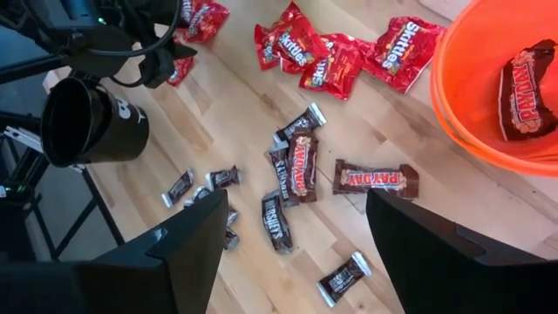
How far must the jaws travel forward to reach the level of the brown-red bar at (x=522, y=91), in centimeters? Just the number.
16.7
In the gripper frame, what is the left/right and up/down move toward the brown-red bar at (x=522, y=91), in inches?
right by 8.5 and up by 0.8
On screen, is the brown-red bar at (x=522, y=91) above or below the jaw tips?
above
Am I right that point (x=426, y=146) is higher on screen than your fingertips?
yes
